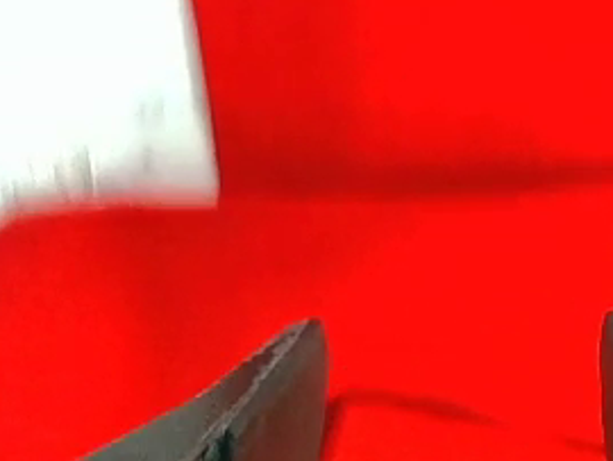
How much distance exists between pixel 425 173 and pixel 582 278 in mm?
52

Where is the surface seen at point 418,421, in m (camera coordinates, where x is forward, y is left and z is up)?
(0.223, -0.029, -0.048)

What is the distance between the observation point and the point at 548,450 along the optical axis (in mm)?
235

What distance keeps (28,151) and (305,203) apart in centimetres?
6.1

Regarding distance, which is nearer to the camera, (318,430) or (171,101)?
(318,430)

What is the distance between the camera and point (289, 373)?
117 millimetres

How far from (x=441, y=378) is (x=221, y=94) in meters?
0.087

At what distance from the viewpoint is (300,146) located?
21.7 centimetres

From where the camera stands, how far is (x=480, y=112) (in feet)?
0.738

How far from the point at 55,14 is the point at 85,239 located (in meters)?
0.049

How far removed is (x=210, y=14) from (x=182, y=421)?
0.129 metres

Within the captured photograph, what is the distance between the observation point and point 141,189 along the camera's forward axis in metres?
0.212

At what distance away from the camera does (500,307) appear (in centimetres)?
22.4

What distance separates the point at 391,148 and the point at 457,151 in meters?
0.018

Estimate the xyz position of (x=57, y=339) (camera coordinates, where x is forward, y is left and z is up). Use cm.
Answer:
(19.8, 5.1, -2.3)

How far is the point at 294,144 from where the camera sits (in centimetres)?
21.7

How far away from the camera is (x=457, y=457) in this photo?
0.745 feet

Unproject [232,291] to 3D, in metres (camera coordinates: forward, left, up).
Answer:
(0.207, 0.016, -0.014)

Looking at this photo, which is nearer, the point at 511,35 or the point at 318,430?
the point at 318,430

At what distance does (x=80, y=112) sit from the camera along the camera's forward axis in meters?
0.207
